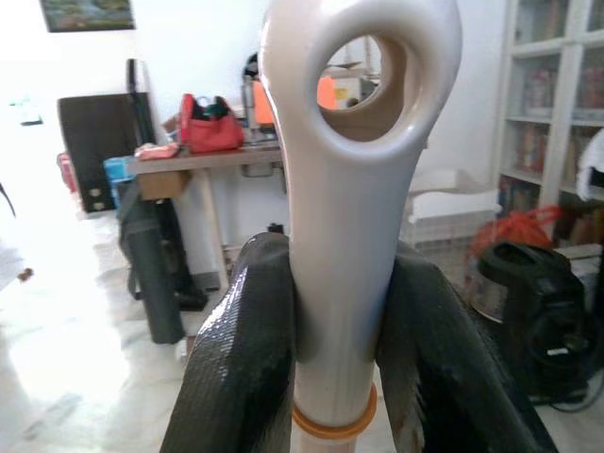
(1) How far apart are the cream broom handle at <347, 198> and point <478, 281> in real space, point to point? Reply in plain English.
Solution: Approximately 115.6 cm.
(2) What's the z-distance of the cream broom handle at <347, 198> from the camera? Reply in plain English.
Solution: Roughly 6.2 cm.
(3) Can you tell how far point <303, 263> is from the camera? Reply in plain English.
Solution: I'd say 7.2 cm.
(4) Tell me the distance from the viewpoint to point <364, 316>. Reply in plain English.
Solution: It's about 7.6 cm away.
(5) distance camera point <540, 327>
Reply in plain English.
Solution: About 95.4 cm from the camera.
(6) Tell me how far into the scene point <577, 350> sits, measured from the camera. Reply in plain English.
Solution: Its depth is about 95.7 cm.
